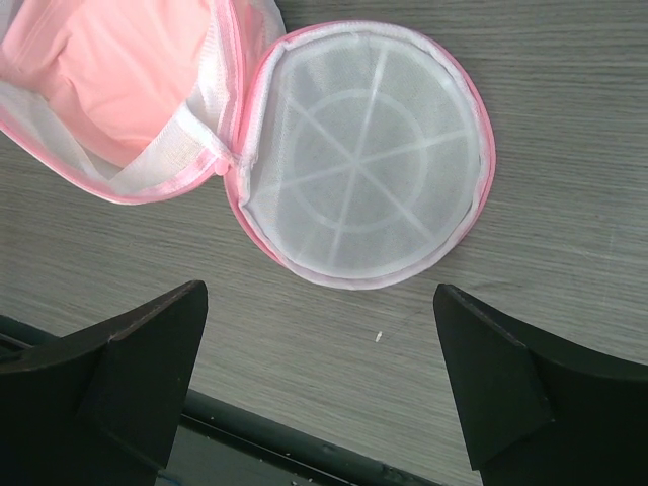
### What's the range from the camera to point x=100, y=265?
0.368m.

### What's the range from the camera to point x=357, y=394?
0.293m.

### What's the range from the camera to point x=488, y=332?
0.100m.

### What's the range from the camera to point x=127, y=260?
0.356m.

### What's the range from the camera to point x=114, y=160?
0.264m.

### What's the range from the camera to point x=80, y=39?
0.256m.

